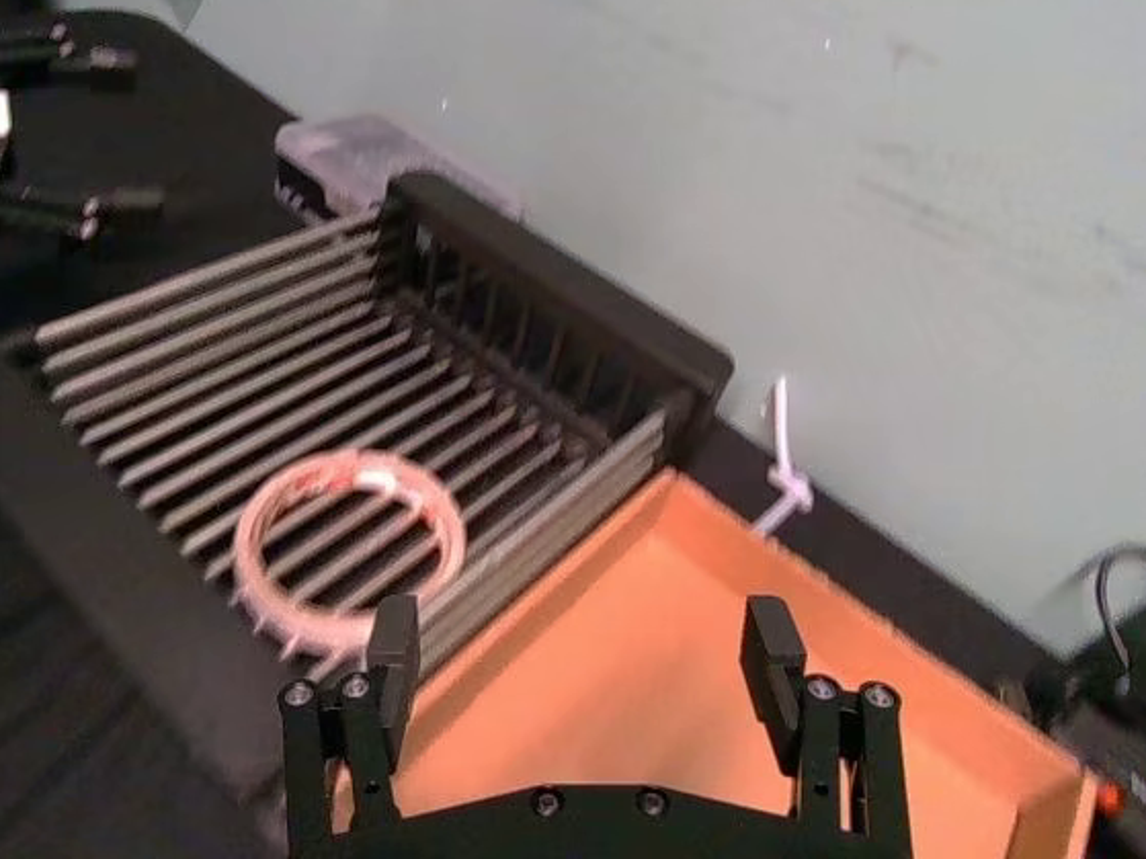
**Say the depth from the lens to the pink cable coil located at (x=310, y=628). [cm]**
29.6 centimeters

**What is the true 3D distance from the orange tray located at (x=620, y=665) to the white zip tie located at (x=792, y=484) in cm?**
14.7 centimeters

